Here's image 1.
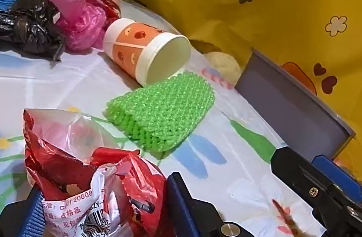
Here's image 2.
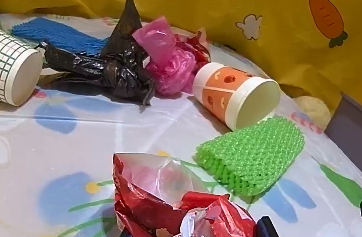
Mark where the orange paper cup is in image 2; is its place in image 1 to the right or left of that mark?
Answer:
left
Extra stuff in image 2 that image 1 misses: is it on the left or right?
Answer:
left
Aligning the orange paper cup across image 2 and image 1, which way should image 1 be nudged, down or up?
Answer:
down
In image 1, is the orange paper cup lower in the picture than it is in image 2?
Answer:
no
